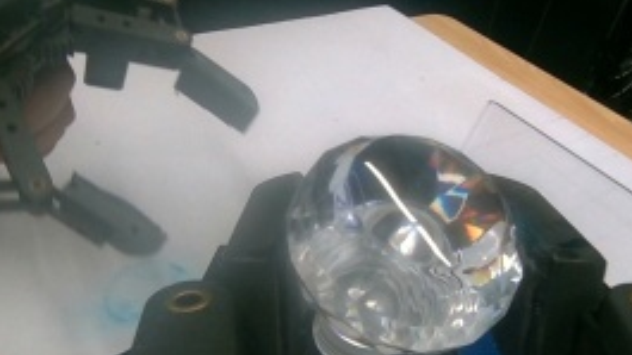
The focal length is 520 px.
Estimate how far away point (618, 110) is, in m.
1.804
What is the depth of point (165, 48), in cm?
22.6
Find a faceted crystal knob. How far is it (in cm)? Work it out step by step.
Pixel: (399, 229)
Opposite edges: (296, 270), (509, 218)
Apparent span = √((509 − 296)² + (270 − 218)²) = 219 px
Physical span ≈ 3.6 cm
Depth = focal length × physical span / apparent span = 520 × 3.6 / 219 = 8.5 cm
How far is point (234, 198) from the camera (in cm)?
34.6
